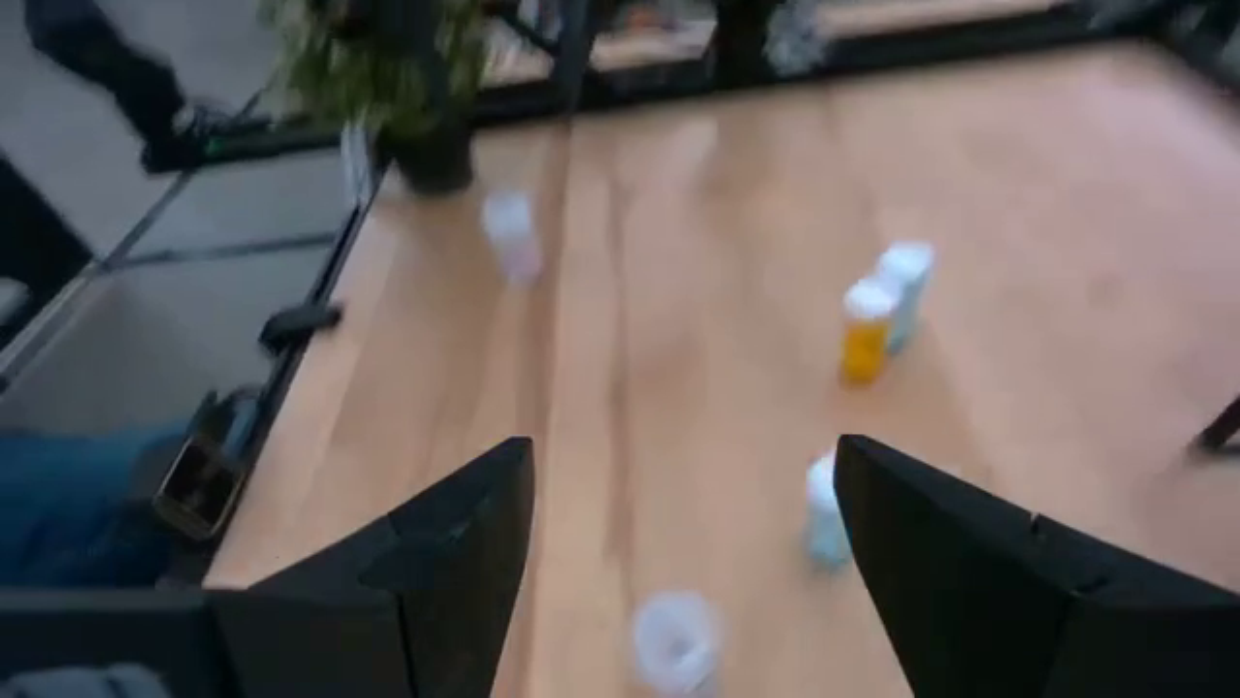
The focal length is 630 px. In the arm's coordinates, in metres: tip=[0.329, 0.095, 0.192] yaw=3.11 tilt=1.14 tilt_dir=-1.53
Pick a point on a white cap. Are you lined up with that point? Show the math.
White cap: pixel (872, 299)
Spot straight below the gripper: below the picture
Error right in the picture ≈ 0.096 m
Error up in the picture ≈ 0.182 m
Picture right, in the arm's axes = (cos(yaw), sin(yaw)) = (cos(3.11), sin(3.11)) = (-1.000, 0.032)
Picture up, in the arm's axes = (-sin(yaw), cos(yaw)) = (-0.032, -1.000)
Move = error right × picture right + error up × picture up = 0.096 × (-1.000, 0.032) + 0.182 × (-0.032, -1.000) = (-0.102, -0.179) m
New position = tip + move = (0.329, 0.095) + (-0.102, -0.179) = (0.227, -0.084) m
Length of the move = √((-0.102)² + (-0.179)²) = 0.206 m
Lined up (within 0.02 m)? 0.206 ≥ 0.02, so no
